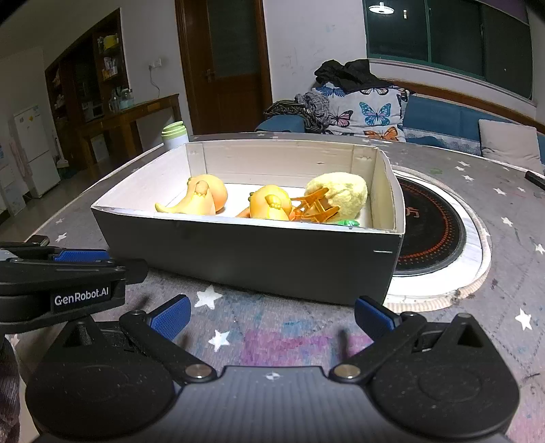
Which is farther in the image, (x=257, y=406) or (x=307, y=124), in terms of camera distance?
(x=307, y=124)

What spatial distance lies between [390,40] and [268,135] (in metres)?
2.284

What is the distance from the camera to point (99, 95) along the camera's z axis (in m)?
2.731

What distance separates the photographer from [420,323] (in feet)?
0.255

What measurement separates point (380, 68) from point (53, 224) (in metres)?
2.482

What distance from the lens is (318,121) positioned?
1431 millimetres

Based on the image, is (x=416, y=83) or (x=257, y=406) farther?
(x=416, y=83)

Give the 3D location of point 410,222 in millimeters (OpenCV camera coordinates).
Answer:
(167, -17, 271)

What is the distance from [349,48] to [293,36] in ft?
1.442

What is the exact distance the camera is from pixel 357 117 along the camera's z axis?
4.589 ft

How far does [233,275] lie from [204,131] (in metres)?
2.485

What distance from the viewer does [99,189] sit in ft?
1.491

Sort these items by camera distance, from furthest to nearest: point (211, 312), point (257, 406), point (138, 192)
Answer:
point (138, 192)
point (211, 312)
point (257, 406)

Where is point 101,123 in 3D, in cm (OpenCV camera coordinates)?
(-148.4, -98.9, 170.5)

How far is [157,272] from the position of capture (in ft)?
0.768

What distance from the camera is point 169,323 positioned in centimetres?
10.2

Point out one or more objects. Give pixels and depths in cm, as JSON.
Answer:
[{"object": "round induction hob", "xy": [433, 225], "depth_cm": 26.4}]

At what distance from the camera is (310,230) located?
15.1 centimetres
